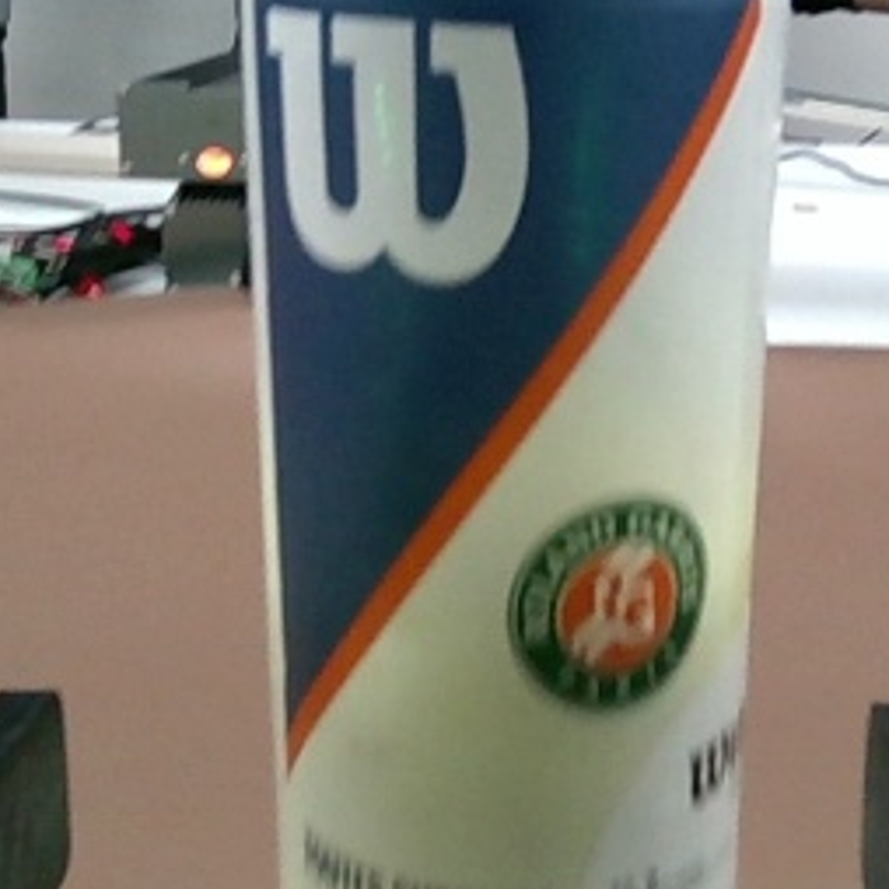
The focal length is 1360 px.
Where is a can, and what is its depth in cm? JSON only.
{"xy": [516, 57], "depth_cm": 15.2}
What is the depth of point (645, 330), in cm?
16.4
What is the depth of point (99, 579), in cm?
41.8
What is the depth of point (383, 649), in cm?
17.4
